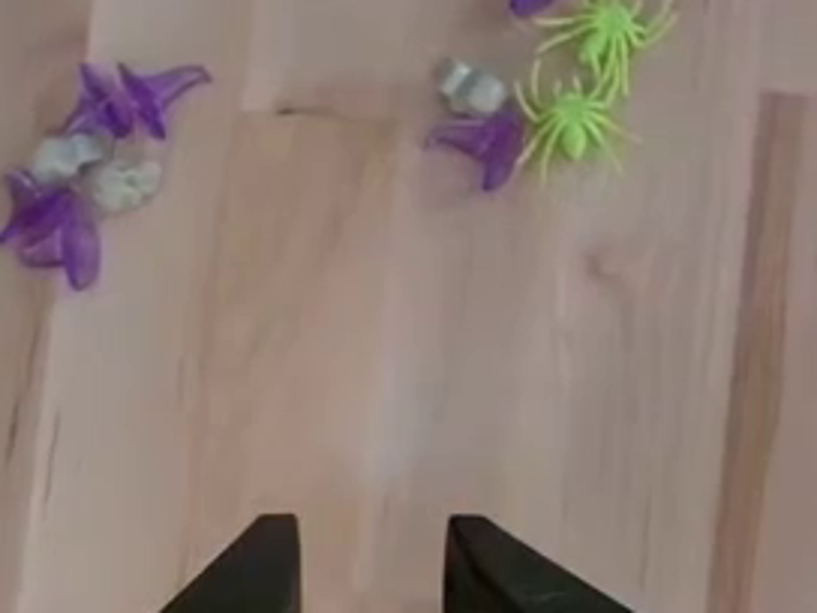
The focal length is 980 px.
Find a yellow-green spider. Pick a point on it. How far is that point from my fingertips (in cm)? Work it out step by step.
Where the fingertips would meet: pixel (395, 571), depth ≈ 10.9 cm
Yellow-green spider: pixel (569, 115), depth ≈ 24.2 cm
Forward = object depth − fingertip depth = 24.2 − 10.9 = 13.3 cm
Right of the fingertips ≈ 5.6 cm
Down from the fingertips ≈ -9.1 cm
Straight-line distance = √(forward² + right² + down²) = √(13.3² + 5.6² + (-9.1)²) = 17.1 cm
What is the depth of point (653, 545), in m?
0.24
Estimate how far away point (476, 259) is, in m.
0.25
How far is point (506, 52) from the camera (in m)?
0.25
